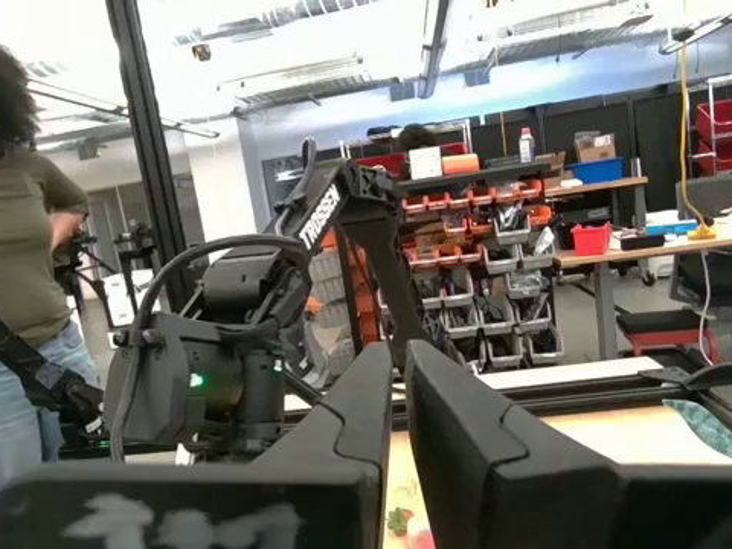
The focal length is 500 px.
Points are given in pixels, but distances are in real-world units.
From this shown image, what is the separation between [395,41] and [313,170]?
3931mm

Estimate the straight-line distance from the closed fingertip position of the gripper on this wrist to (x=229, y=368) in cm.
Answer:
23.6

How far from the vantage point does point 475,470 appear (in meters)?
0.063

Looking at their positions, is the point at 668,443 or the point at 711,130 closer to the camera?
the point at 668,443

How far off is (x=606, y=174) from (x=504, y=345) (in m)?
2.189

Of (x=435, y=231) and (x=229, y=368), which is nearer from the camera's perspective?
(x=229, y=368)

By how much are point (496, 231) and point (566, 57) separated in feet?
9.772

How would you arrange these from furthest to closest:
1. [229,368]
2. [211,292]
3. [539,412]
1. [539,412]
2. [211,292]
3. [229,368]

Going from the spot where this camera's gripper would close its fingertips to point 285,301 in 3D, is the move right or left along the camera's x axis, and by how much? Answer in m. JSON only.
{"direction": "left", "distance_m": 0.064}

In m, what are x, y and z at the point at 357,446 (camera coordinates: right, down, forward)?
(-0.001, 0.021, 0.061)

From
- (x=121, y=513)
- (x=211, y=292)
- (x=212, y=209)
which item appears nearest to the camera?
(x=121, y=513)

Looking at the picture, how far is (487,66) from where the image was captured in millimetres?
4359

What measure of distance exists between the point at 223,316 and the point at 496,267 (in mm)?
1901

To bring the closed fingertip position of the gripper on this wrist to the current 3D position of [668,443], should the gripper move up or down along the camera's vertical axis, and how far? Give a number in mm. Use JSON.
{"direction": "down", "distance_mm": 187}

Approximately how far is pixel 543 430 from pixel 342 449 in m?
0.027

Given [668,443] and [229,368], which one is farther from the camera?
[668,443]

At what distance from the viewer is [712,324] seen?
2446mm

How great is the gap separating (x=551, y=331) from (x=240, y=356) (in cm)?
213.4

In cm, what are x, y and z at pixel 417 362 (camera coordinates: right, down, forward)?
(0.9, 1.6, 9.3)

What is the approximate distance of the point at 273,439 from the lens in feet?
1.119

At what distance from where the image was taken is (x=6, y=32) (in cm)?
302.5

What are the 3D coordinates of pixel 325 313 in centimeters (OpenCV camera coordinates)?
(-22.7, 21.4, 271.6)

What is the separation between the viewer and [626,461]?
586 millimetres

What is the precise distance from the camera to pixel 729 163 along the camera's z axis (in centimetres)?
374.4

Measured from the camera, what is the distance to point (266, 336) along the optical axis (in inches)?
13.45

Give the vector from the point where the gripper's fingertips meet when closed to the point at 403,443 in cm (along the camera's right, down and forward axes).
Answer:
(4.6, 22.1, 59.4)

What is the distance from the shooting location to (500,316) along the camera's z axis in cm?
223.0
